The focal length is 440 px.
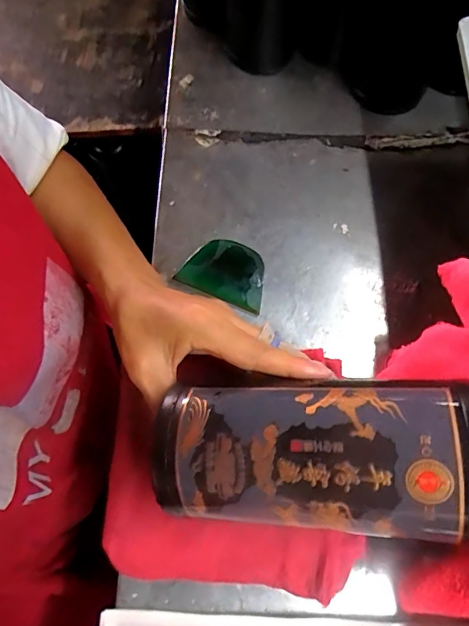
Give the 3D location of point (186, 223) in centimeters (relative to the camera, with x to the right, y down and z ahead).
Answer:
(-4.6, -8.6, 42.8)

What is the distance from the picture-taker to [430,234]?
17.75 inches

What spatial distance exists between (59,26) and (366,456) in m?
0.79

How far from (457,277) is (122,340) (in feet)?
0.74

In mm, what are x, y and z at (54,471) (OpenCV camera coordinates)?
(-142, 125, 349)

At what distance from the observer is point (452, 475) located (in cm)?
19.5

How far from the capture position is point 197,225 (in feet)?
1.40

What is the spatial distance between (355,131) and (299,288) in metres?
0.20

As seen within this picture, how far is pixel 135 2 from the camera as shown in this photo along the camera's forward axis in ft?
2.33

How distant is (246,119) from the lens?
1.593 ft

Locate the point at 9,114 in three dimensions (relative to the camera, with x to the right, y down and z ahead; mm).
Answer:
(-158, -139, 311)

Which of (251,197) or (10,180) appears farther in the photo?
(251,197)

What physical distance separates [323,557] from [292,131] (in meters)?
0.40

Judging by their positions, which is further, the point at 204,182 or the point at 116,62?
the point at 116,62

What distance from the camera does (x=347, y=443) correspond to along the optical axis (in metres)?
0.21

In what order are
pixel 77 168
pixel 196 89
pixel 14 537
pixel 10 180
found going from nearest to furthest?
pixel 10 180
pixel 14 537
pixel 77 168
pixel 196 89

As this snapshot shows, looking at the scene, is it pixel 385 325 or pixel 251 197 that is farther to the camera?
pixel 251 197

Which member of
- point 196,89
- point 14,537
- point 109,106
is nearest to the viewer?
point 14,537

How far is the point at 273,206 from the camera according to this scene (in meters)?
0.44

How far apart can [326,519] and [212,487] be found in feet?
0.19

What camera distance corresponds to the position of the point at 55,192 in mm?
350

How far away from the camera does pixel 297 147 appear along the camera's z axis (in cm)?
46.3

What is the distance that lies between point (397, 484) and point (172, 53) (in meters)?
0.49
